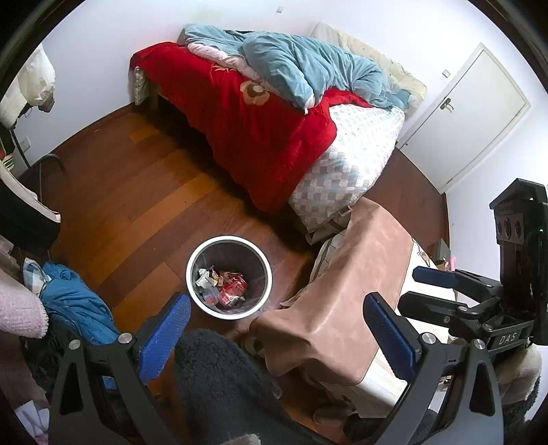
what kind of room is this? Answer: a bedroom
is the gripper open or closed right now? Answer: The gripper is open.
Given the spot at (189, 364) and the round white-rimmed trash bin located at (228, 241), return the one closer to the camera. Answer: the spot at (189, 364)
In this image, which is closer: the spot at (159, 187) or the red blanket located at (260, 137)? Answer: the red blanket located at (260, 137)
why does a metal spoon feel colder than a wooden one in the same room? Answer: Metal conducts heat away from your hand faster than wood does.
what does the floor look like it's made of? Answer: It looks like dark reddish-brown wood.
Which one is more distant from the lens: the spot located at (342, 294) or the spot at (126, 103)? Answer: the spot at (126, 103)
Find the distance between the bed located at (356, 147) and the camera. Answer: about 745 millimetres
